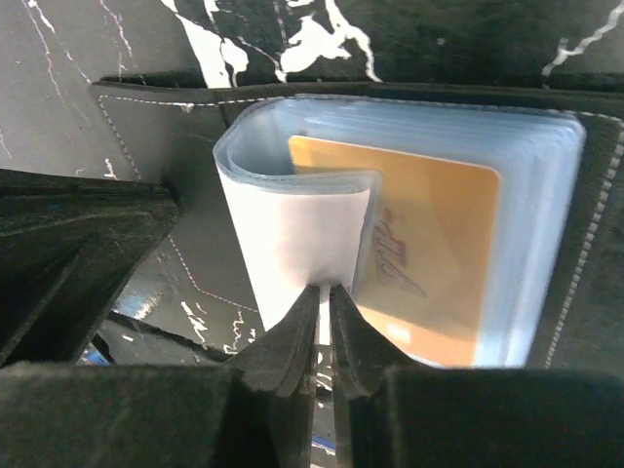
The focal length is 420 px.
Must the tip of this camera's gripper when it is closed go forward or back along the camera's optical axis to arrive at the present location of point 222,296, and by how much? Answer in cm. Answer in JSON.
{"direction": "forward", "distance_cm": 6.5}

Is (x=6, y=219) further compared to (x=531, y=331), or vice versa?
(x=531, y=331)

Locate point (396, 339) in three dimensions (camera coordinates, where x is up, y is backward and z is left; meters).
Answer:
(-0.037, -0.146, -0.029)

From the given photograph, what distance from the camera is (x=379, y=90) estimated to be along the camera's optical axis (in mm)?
103

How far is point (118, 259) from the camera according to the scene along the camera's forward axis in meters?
0.146

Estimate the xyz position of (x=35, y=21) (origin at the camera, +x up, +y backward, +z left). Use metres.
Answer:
(0.068, -0.138, 0.088)

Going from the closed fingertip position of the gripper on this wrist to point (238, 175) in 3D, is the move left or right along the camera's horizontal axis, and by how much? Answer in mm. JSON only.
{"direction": "left", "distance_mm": 23}

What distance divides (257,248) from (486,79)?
0.254 ft

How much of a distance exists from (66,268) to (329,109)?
90mm

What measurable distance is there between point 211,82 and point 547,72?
0.289ft

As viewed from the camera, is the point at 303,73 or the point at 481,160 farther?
the point at 303,73

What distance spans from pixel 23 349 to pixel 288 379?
101 millimetres

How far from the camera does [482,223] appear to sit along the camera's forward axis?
0.323 ft

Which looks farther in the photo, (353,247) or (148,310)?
(148,310)

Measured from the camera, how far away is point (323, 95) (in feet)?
0.363

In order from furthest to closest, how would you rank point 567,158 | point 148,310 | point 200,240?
point 148,310
point 200,240
point 567,158

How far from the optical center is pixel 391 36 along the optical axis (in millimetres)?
94

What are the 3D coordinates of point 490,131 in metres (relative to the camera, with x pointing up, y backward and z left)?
(0.022, -0.089, -0.038)

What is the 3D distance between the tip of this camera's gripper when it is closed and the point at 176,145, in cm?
7.2

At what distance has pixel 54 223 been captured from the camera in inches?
4.64

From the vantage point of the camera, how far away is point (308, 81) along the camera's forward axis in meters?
0.111

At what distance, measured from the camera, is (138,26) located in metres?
0.122

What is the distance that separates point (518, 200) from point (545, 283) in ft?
0.119

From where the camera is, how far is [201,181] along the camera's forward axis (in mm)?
158

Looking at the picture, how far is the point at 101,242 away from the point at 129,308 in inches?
6.40

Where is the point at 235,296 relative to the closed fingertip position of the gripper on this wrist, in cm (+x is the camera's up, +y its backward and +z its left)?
(-1.0, -6.0, 4.1)

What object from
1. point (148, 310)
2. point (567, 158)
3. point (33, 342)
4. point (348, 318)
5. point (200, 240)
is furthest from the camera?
point (148, 310)
